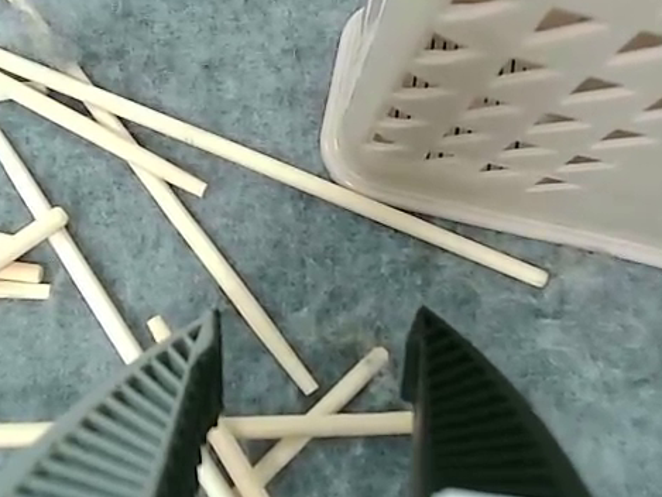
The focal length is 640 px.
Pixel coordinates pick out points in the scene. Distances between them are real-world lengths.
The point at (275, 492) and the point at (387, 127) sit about 11 cm from each other.
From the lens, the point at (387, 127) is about 17 cm away.
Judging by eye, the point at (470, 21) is 13 cm from the camera.
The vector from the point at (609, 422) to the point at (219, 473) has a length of 12 cm.
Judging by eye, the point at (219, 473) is 18 cm from the camera.
